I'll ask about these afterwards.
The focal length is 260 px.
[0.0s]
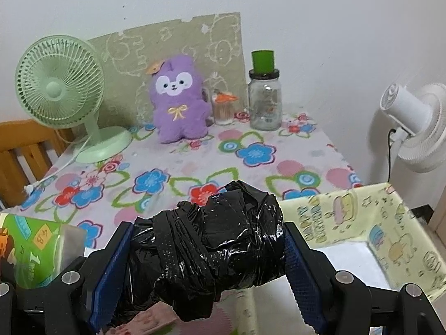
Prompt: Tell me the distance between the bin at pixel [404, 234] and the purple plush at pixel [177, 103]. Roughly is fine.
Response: 518 mm

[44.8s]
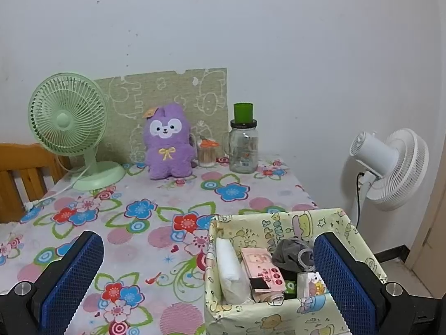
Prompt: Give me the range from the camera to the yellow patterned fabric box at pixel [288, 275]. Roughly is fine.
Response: 295 mm

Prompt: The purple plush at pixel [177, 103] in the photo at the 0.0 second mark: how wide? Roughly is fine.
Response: 127 mm

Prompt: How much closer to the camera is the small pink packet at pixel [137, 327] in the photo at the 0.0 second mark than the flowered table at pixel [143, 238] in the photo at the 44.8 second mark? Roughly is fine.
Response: 223 mm

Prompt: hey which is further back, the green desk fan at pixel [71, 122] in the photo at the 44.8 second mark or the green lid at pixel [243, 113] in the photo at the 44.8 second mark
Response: the green lid

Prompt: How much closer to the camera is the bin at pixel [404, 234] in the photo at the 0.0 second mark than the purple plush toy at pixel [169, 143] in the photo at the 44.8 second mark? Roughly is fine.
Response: 479 mm

